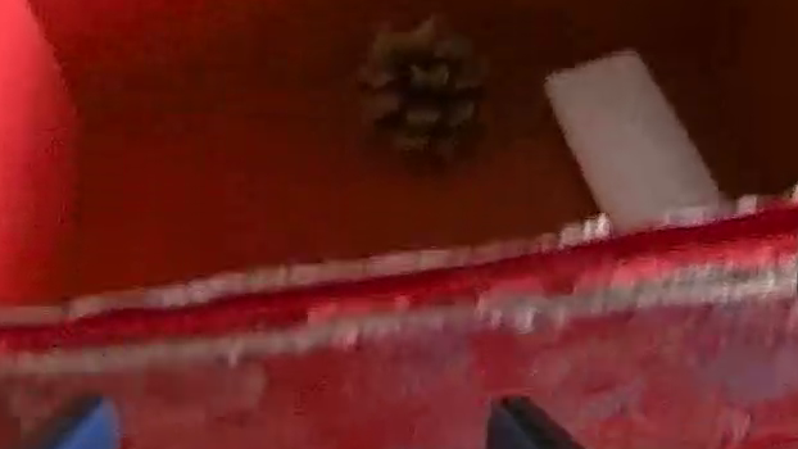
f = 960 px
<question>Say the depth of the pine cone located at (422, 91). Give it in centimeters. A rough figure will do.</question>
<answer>About 34 centimeters.</answer>
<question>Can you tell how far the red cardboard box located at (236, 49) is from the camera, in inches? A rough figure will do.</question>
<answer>About 15 inches.</answer>
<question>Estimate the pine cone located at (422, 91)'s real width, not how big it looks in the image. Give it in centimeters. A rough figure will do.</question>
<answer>About 4 centimeters.</answer>
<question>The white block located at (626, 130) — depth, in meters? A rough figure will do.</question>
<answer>About 0.33 meters.</answer>
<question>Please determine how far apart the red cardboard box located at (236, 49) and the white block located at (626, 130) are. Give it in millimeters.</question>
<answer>About 154 millimeters.</answer>
